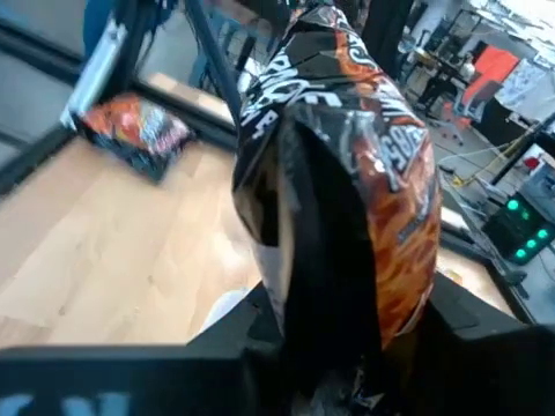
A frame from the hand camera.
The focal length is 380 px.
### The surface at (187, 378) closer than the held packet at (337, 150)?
yes

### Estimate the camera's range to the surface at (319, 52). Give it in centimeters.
The surface at (319, 52) sits about 7.3 cm away.

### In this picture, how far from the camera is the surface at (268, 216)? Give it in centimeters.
It's about 6.3 cm away.

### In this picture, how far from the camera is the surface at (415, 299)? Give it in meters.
0.065 m.

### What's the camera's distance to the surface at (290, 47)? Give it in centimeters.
Around 7.5 cm.

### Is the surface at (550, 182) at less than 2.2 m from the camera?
no

